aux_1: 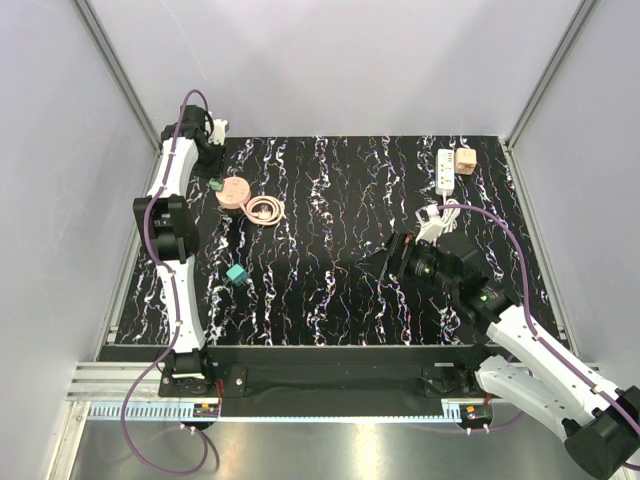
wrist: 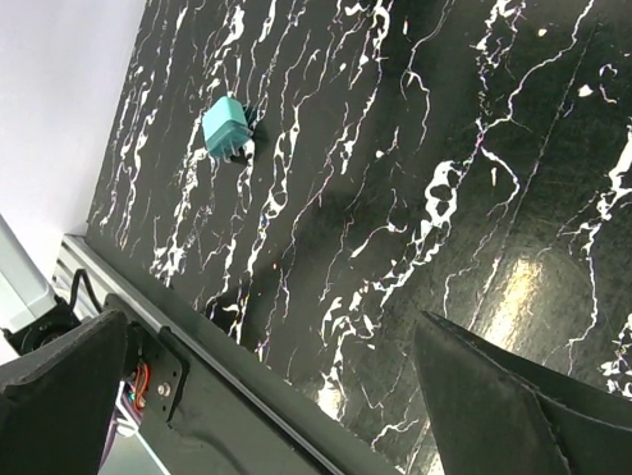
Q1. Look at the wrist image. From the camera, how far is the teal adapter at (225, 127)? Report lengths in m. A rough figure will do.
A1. 0.48m

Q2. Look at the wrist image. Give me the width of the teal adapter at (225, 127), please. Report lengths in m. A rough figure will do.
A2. 0.04m

